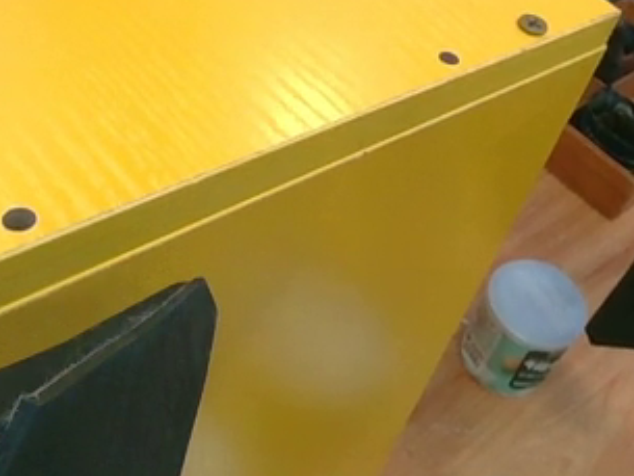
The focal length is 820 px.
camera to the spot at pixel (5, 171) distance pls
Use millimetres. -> 145
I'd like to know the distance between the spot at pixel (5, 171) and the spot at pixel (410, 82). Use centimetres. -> 8.5
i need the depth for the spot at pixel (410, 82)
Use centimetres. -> 18.1
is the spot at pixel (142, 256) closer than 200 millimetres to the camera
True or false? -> True.
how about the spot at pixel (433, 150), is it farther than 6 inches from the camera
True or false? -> True.
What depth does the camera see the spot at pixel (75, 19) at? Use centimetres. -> 17.3
